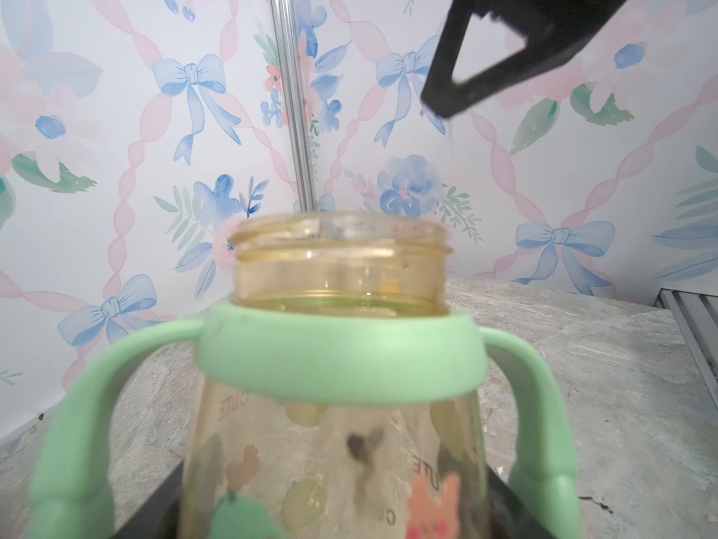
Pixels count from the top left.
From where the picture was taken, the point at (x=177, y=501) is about 6.1 centimetres away.
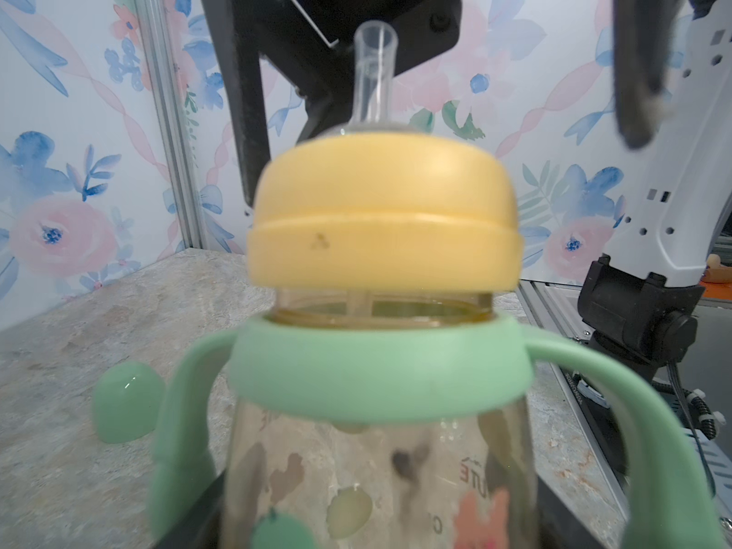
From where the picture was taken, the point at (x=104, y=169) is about 56.3 centimetres away.
